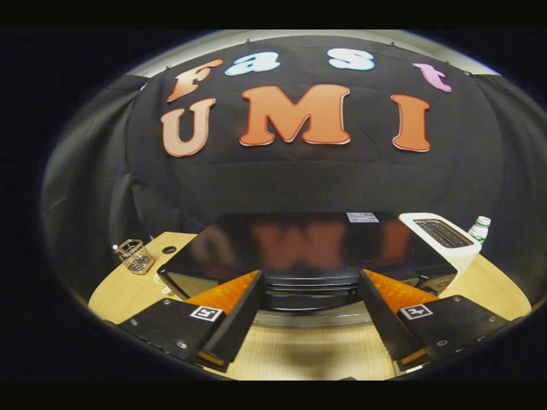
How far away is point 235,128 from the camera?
626 millimetres

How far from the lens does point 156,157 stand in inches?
30.04

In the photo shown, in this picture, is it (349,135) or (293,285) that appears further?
(349,135)

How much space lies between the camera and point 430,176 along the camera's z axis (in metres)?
0.526

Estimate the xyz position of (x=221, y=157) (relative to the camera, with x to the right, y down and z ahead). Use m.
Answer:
(-0.202, -0.202, 0.678)

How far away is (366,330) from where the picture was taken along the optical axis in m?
0.214

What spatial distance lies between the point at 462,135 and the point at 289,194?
31.61 inches

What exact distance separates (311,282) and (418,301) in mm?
106

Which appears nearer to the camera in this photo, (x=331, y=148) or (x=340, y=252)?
(x=340, y=252)

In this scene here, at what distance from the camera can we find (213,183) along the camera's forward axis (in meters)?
0.729

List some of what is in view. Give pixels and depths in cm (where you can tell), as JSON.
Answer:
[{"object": "door handle", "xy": [307, 303]}, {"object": "green-and-white bottle", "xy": [480, 229]}, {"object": "white slot toaster", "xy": [449, 239], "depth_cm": 24.3}, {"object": "wooden bench", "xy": [307, 354]}, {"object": "small wire basket", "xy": [134, 256]}]

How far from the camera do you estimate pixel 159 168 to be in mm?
783

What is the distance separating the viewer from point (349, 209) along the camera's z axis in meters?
0.640

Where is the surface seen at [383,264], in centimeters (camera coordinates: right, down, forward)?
(11.8, 7.6, 17.1)

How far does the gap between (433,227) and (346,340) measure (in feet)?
1.075

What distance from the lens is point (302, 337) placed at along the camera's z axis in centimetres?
23.0

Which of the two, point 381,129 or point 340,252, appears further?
point 381,129

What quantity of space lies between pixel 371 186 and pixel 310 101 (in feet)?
1.327
